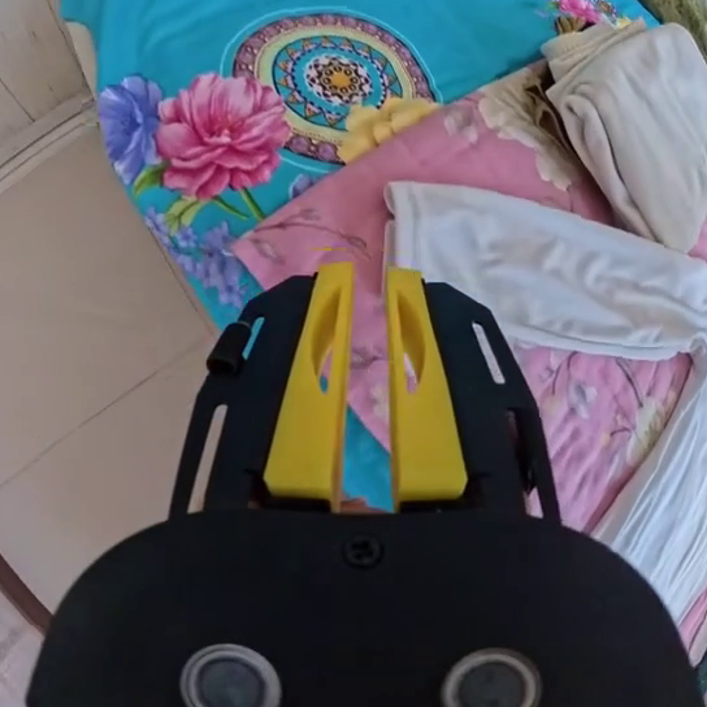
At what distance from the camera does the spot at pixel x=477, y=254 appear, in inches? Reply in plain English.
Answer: The spot at pixel x=477, y=254 sits 13.4 in from the camera.
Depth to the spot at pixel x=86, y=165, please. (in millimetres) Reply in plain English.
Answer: Looking through the camera, the spot at pixel x=86, y=165 is about 880 mm away.
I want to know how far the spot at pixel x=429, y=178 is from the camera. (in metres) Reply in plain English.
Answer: From where the picture was taken, the spot at pixel x=429, y=178 is about 0.330 m away.
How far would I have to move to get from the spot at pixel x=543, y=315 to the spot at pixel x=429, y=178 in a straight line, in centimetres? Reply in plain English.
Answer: The estimated distance from the spot at pixel x=429, y=178 to the spot at pixel x=543, y=315 is 19.0 cm.
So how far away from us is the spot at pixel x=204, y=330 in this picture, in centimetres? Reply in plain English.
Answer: From the lens, the spot at pixel x=204, y=330 is about 97.4 cm away.
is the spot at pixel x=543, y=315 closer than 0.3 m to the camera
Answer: no
